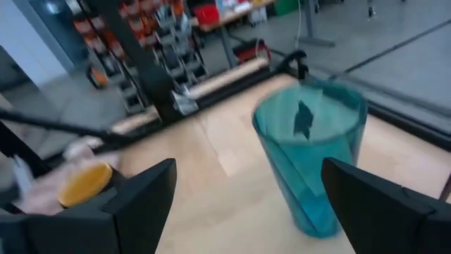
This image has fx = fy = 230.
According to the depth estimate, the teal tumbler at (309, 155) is 6.3 inches from the camera.
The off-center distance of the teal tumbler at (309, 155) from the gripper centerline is 1.9 inches right.
